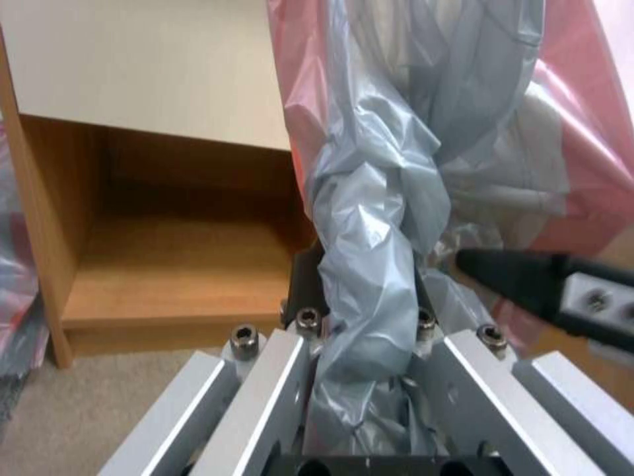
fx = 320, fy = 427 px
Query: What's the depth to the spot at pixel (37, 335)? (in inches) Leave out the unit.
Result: 15.2
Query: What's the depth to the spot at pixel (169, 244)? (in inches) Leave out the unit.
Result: 21.2
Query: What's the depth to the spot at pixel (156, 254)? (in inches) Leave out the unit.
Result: 20.4
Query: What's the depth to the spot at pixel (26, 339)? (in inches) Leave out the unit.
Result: 15.1
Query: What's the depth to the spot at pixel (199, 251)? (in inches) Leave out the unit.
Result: 21.6
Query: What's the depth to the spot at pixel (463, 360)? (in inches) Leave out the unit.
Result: 3.1
